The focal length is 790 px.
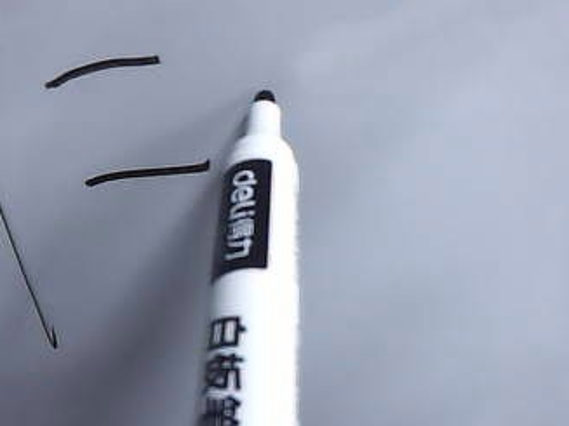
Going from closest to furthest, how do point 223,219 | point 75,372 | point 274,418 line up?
point 274,418 → point 223,219 → point 75,372

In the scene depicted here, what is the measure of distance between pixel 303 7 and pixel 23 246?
4.60 inches

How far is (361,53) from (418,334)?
0.261 ft

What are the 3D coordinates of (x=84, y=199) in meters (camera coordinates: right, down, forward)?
(-0.054, -0.004, 0.216)

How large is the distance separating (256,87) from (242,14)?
17mm

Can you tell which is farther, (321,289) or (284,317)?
(321,289)

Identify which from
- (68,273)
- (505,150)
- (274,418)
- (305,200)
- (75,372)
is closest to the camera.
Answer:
(274,418)

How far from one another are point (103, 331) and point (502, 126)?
0.459ft

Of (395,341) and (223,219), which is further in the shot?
(395,341)

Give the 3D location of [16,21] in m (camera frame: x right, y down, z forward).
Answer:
(-0.062, -0.044, 0.190)

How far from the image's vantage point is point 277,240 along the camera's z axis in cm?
13.5

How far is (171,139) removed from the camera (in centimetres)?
19.6

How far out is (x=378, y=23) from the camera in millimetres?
163

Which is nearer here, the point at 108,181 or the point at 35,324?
the point at 108,181

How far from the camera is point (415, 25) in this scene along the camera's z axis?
6.35 inches

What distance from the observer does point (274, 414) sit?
4.32 inches

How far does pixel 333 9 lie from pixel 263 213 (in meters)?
0.05

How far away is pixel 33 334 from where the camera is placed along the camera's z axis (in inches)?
10.11

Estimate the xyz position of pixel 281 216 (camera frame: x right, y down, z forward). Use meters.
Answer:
(-0.001, 0.001, 0.140)

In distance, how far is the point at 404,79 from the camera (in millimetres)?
168

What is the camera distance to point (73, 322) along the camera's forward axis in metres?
0.25

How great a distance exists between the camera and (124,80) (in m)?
0.19
